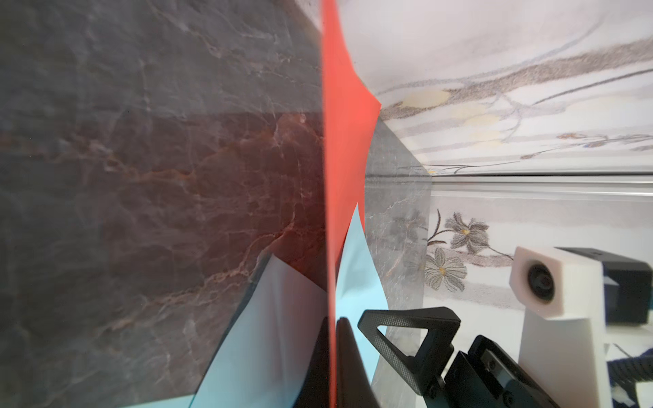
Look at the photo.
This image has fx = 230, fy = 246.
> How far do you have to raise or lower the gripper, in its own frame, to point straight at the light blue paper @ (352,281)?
Shift 75mm down.
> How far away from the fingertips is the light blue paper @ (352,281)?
Estimated at 128mm.
